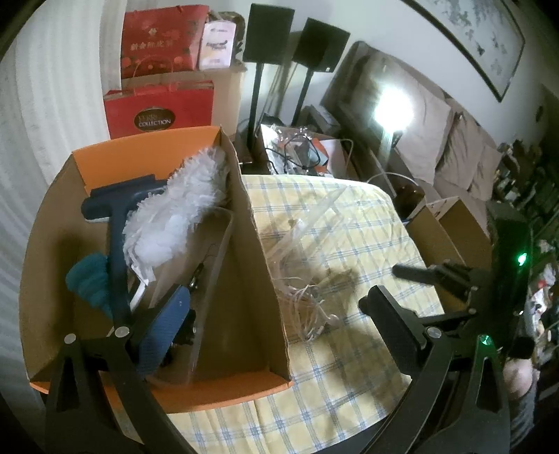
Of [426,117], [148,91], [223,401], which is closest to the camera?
[223,401]

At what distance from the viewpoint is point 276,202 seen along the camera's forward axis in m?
0.341

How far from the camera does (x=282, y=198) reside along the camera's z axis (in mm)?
348

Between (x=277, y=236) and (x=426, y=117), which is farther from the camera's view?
(x=426, y=117)

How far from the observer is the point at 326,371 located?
0.665ft

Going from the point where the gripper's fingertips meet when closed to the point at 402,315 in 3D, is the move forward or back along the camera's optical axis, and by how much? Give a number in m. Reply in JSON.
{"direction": "back", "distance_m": 0.058}

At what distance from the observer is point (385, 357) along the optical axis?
0.222 m

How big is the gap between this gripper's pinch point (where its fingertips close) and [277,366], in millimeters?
79

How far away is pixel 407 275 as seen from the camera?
0.688 feet

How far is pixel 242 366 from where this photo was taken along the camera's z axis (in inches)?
7.43

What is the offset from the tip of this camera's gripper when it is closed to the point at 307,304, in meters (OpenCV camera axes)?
(0.037, 0.063, 0.120)

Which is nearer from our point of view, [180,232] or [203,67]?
[180,232]

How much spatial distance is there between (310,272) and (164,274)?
18.5 centimetres

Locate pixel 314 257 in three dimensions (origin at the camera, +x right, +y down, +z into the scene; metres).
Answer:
(0.051, 0.044, 0.297)

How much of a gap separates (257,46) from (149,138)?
55.8 cm

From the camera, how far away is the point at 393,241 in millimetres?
353

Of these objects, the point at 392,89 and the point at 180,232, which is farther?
the point at 392,89

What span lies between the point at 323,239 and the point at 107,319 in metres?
0.313

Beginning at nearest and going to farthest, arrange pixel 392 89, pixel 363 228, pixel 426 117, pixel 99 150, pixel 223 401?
pixel 223 401, pixel 99 150, pixel 363 228, pixel 392 89, pixel 426 117

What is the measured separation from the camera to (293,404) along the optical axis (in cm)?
17.2

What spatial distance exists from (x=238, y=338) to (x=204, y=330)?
0.123ft

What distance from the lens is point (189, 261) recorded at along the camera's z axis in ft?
0.798

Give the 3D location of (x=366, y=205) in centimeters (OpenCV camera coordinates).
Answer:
(17.3, -3.9, 39.4)

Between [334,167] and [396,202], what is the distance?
0.305m

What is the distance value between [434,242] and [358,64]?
3.115 feet

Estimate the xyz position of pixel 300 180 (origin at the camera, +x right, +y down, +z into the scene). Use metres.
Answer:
(0.042, -0.083, 0.387)

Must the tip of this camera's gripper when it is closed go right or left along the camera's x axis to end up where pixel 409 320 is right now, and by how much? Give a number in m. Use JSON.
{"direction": "right", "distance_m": 0.053}
